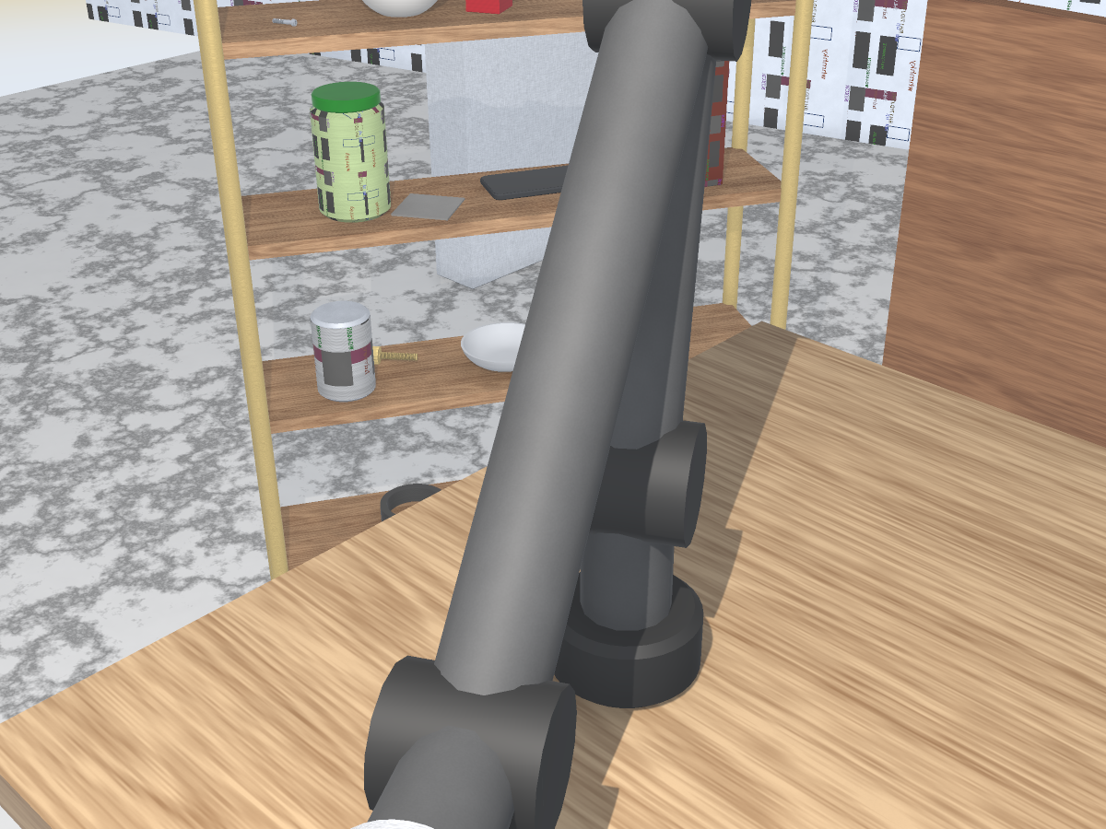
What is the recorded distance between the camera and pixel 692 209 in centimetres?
55.0

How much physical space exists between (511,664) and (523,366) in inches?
4.13

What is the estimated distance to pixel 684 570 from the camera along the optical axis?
70.3cm

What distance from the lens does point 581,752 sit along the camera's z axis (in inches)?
23.23

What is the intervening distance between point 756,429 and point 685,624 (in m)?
0.24

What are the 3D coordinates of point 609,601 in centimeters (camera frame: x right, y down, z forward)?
(2.5, 8.1, 60.0)

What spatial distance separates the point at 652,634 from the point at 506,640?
16.1cm

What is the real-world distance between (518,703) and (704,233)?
3.12 meters

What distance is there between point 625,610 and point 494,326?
4.243 feet

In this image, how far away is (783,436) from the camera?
81.9 centimetres

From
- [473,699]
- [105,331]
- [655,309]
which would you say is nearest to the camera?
[473,699]

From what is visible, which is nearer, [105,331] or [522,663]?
[522,663]

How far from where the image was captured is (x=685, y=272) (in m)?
0.56

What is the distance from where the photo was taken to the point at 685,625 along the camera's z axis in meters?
0.61

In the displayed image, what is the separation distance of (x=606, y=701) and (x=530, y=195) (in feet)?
3.88

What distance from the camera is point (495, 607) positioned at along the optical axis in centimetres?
45.8

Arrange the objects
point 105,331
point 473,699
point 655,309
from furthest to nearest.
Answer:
point 105,331 → point 655,309 → point 473,699

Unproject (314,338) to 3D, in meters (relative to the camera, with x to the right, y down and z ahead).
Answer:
(-0.296, -0.094, 1.717)

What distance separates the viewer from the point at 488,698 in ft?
1.47

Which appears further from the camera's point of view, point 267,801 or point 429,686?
point 267,801

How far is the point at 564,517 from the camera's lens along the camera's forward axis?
0.47m

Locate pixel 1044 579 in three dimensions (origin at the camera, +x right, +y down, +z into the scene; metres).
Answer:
(0.247, 0.083, 0.694)
